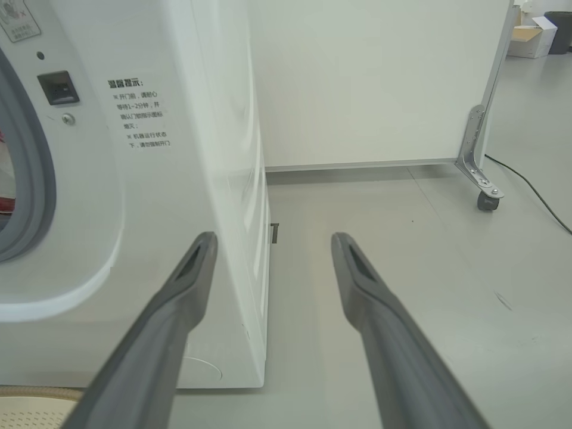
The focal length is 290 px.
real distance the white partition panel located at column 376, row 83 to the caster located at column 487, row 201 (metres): 0.392
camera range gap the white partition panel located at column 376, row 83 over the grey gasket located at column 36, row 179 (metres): 0.501
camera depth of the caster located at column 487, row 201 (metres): 0.744
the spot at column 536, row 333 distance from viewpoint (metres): 0.502
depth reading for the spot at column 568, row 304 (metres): 0.542
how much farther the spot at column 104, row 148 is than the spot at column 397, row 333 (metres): 0.130
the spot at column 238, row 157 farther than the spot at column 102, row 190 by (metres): 0.094
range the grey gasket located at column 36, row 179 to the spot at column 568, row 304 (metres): 0.796
